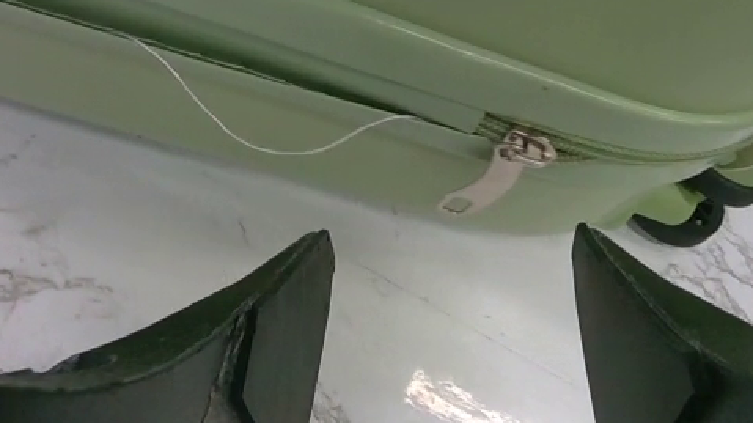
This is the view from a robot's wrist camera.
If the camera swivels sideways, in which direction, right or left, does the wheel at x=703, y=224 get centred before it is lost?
Right.
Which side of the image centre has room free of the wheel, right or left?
Left.
